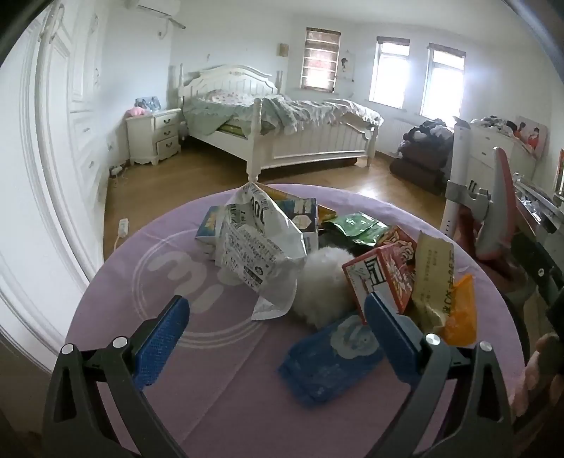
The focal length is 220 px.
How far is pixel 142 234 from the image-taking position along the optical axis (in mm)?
236

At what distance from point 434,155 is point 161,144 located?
331.8 centimetres

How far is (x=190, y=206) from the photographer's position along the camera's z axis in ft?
0.968

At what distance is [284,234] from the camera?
13.4 centimetres

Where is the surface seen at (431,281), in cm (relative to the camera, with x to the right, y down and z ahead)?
(15.6, 4.6, 17.4)

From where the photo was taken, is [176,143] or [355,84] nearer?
[176,143]

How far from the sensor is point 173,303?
92 millimetres

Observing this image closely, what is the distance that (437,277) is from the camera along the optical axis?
174 mm

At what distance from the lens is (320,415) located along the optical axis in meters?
0.108

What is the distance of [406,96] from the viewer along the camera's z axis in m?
2.534

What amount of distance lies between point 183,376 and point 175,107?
337.0 cm

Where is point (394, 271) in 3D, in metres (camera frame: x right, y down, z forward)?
(0.096, 0.029, 0.156)

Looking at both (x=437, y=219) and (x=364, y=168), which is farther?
(x=364, y=168)

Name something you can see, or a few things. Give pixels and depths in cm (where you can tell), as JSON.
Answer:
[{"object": "blue wrapper", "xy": [331, 366], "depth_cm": 13.3}, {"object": "orange wrapper", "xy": [462, 310]}, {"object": "crumpled white printed bag", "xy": [261, 247], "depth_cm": 13.6}, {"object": "white fluffy ball", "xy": [324, 285], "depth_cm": 15.9}, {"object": "red carton", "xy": [382, 278], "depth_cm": 14.9}, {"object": "green packet", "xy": [360, 229], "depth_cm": 22.4}]

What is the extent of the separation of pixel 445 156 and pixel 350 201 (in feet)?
9.288

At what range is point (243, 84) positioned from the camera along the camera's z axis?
2921 mm

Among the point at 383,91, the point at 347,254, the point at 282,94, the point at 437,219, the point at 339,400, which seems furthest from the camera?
the point at 282,94

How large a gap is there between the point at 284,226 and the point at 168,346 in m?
0.095
